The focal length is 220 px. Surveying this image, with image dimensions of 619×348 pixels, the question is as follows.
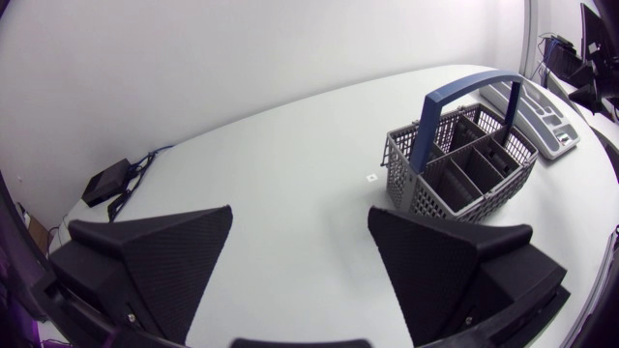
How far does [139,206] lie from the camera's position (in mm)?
463

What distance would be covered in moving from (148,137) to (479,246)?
31.88 inches

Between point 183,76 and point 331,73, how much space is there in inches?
17.70

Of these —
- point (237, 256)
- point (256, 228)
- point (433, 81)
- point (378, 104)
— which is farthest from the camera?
point (433, 81)

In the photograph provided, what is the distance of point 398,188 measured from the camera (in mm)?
295

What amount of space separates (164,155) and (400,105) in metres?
0.728

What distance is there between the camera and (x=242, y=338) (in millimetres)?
216

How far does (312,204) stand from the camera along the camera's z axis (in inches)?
14.51

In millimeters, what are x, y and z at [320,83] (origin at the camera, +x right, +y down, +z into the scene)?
(64, -234, 664)

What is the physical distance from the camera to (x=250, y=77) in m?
0.598

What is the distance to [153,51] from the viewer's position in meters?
0.460

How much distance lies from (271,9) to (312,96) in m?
0.307

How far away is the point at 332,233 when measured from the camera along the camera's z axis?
1.049 feet

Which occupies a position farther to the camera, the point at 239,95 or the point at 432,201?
the point at 239,95

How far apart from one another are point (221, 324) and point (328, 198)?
0.272 m

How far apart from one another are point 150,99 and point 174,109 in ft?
0.296

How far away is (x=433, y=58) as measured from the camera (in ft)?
2.236

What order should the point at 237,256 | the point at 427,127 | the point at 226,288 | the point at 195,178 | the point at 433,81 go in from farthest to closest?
the point at 433,81
the point at 195,178
the point at 237,256
the point at 226,288
the point at 427,127

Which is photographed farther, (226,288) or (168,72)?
(168,72)

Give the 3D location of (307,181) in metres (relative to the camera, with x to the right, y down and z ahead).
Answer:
(0.013, 0.045, 0.412)

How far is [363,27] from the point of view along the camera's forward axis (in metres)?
0.570

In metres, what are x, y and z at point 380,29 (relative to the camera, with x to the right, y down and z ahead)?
(0.256, -0.410, 0.581)

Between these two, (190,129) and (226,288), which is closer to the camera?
(226,288)
